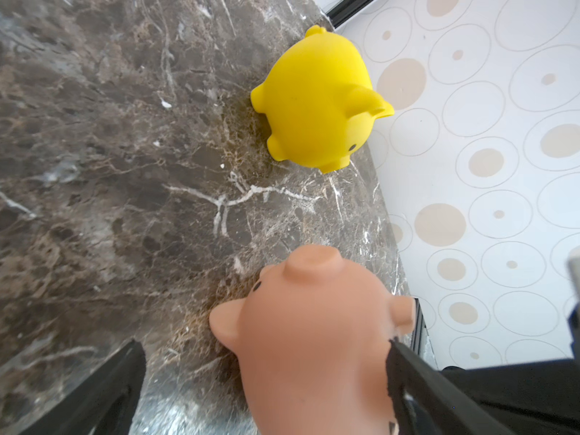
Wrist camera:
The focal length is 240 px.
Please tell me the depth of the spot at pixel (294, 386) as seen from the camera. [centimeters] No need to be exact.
Approximately 12 cm
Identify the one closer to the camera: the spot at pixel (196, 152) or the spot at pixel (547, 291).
The spot at pixel (196, 152)
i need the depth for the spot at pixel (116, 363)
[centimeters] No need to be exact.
Approximately 7 cm
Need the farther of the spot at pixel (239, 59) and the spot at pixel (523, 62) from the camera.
The spot at pixel (523, 62)
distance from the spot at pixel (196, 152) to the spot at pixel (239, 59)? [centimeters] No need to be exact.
Approximately 13 cm
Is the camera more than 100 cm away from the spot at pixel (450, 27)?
No
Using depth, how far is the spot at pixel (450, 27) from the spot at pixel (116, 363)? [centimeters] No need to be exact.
Approximately 75 cm
